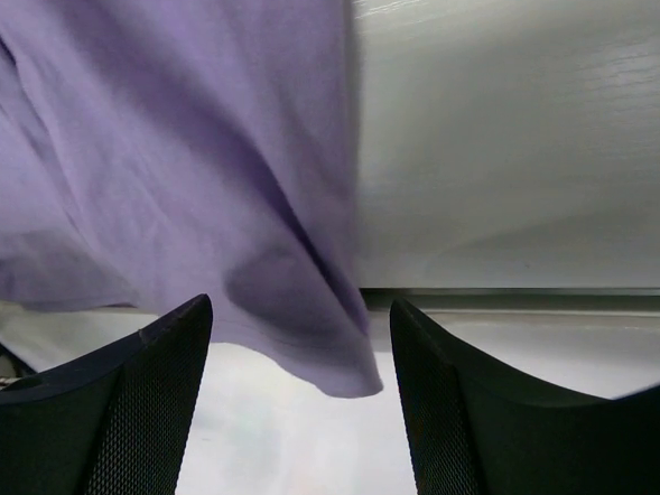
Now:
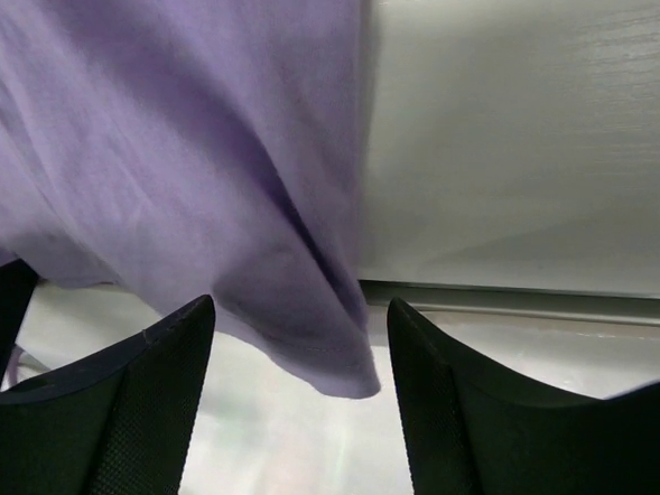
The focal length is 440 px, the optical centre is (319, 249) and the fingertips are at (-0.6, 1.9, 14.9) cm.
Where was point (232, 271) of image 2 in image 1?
[239, 278]
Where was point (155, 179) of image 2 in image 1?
[169, 195]
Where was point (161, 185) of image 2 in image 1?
[175, 200]
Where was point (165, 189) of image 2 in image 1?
[178, 204]
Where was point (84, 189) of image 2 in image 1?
[107, 209]
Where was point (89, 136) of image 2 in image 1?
[112, 159]
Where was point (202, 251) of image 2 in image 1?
[212, 261]
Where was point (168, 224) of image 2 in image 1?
[181, 237]
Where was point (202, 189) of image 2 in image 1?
[211, 202]
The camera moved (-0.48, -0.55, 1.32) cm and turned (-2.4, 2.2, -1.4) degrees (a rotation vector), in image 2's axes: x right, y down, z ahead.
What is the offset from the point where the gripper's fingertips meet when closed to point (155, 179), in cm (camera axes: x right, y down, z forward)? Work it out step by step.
In image 1: (169, 195)
Lens distortion: small
Without the rotation = (169, 195) rotated by (2.4, -2.2, 1.4) degrees = (150, 171)
Shift in y = 171 - 179 = -8 px, too small to triangulate
Depth by eye ≈ 14.1 cm
Right of the camera = (x - centre x) · depth / focal length = (155 - 319) · 14.1 / 440 = -5.3 cm
Down from the camera = (y - centre y) · depth / focal length = (179 - 249) · 14.1 / 440 = -2.2 cm
Offset = (right, down, depth) - fingertips = (-5.3, -2.2, 14.1) - (-0.6, 1.9, 14.9) = (-4.7, -4.1, -0.8) cm
Between the fingers? no
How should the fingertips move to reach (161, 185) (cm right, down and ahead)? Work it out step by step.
In image 1: (175, 200)
Lens distortion: small
Without the rotation = (175, 200) rotated by (2.4, -2.2, 1.4) degrees = (157, 177)
Shift in y = 177 - 185 = -8 px, too small to triangulate
Depth by eye ≈ 14.2 cm
Right of the camera = (x - centre x) · depth / focal length = (161 - 319) · 14.2 / 440 = -5.1 cm
Down from the camera = (y - centre y) · depth / focal length = (185 - 249) · 14.2 / 440 = -2.1 cm
Offset = (right, down, depth) - fingertips = (-5.1, -2.1, 14.2) - (-0.6, 1.9, 14.9) = (-4.5, -4.0, -0.7) cm
Between the fingers? no
